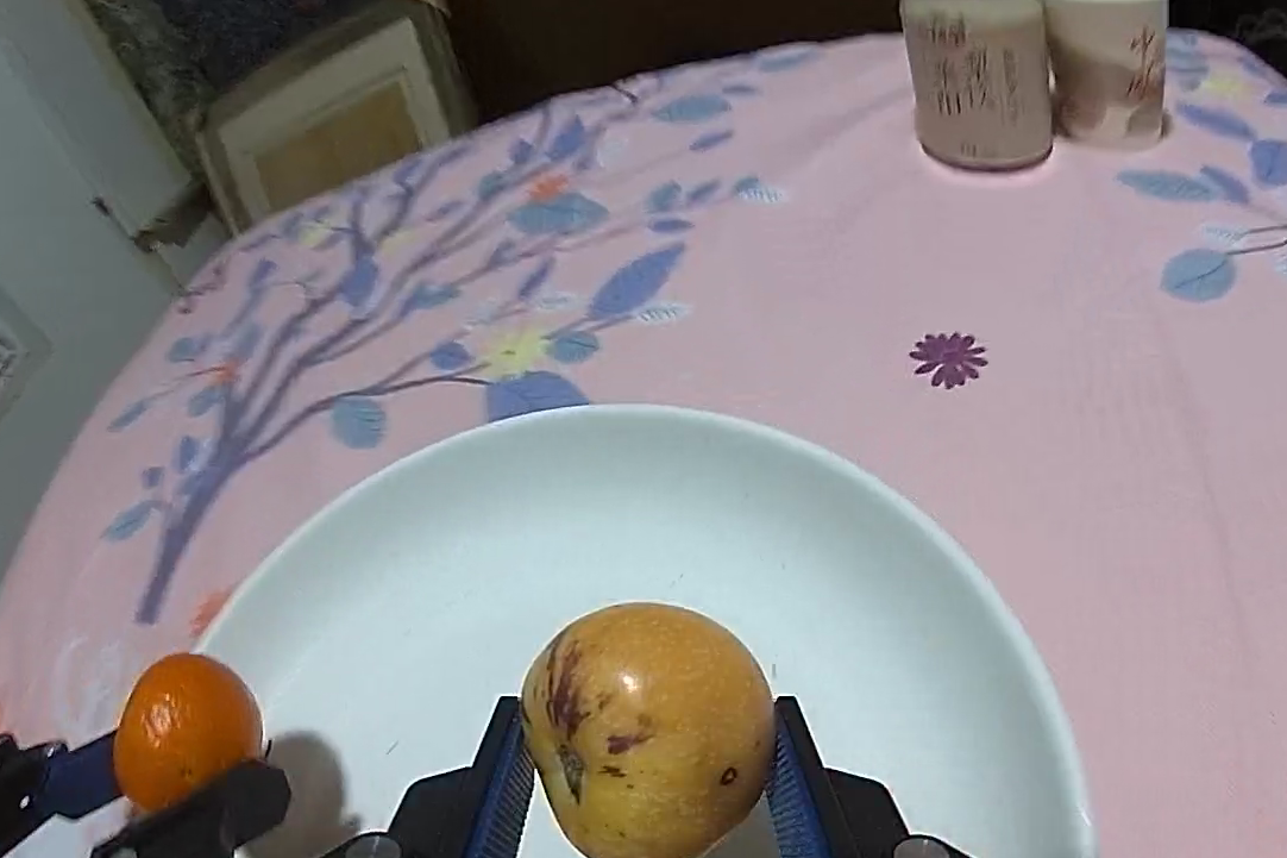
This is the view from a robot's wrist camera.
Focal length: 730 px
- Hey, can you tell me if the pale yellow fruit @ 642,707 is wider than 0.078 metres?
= No
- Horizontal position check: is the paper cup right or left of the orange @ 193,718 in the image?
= right
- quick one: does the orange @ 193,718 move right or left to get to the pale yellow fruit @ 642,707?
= right
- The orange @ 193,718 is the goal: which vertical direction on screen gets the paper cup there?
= down
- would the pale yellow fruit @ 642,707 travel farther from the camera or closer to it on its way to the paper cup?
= farther
